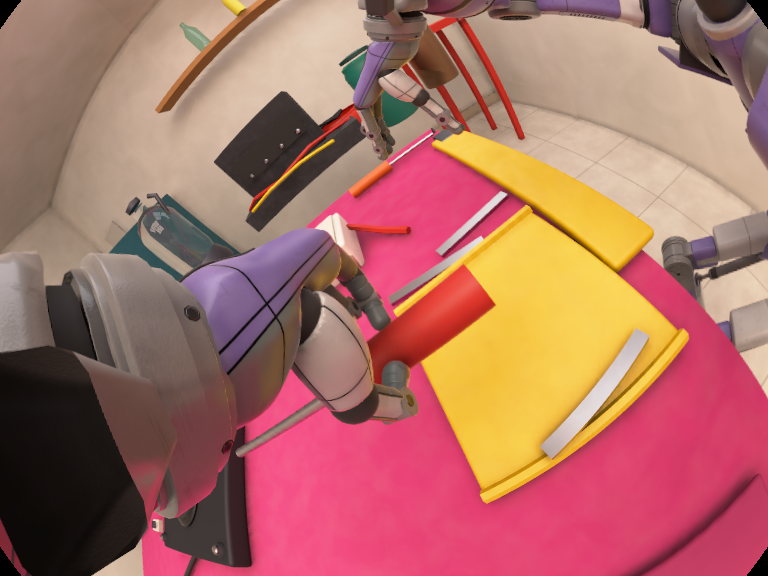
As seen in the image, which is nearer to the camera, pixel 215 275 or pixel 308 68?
pixel 215 275

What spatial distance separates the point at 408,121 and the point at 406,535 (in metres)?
2.72

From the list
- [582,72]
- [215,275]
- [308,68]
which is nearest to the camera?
[215,275]

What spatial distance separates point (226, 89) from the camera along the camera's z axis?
5.452 feet

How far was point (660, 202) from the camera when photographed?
31.48 inches

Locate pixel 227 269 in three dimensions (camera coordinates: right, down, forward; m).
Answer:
(-0.042, -0.005, 0.067)

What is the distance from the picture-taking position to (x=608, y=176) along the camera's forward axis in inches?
41.64

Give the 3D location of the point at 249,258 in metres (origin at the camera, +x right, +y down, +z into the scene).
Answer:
(-0.041, -0.009, 0.079)

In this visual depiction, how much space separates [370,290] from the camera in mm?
184

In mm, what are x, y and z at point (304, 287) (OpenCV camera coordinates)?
(-29, 0, 98)

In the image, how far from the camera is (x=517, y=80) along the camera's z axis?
168.9cm

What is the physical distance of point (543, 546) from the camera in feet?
0.49

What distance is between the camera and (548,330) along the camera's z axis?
26.6 cm

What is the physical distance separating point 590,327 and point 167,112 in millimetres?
2978

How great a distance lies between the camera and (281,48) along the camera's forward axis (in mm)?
1571

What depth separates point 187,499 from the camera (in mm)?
33

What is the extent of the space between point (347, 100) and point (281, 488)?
255.9 cm

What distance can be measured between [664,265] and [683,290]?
1.239 ft

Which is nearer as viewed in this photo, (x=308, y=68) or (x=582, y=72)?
(x=582, y=72)

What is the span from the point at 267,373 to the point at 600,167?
1755mm

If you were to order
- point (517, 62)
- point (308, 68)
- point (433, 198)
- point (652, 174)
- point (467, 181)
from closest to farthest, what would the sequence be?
point (467, 181), point (433, 198), point (652, 174), point (517, 62), point (308, 68)

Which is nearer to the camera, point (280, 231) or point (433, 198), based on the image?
point (433, 198)

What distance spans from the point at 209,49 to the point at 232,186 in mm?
1302
